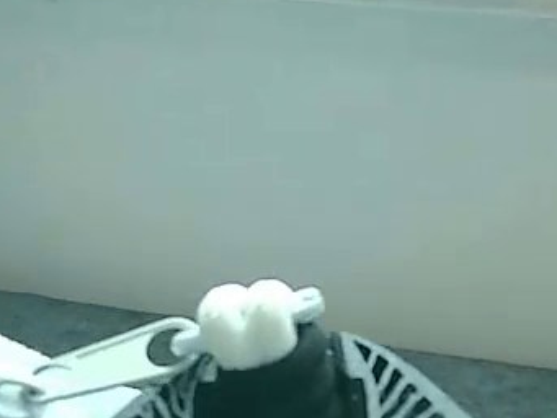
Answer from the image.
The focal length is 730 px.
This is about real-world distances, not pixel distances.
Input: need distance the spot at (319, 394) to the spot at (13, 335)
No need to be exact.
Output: About 48 centimeters, straight-line.
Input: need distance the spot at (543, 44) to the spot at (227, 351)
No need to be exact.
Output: About 37 centimeters, straight-line.
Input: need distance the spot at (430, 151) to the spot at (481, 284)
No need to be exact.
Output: About 10 centimeters, straight-line.
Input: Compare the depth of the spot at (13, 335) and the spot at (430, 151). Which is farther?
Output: The spot at (13, 335) is the farther one.
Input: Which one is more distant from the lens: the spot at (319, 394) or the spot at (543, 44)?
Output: The farther one is the spot at (543, 44).
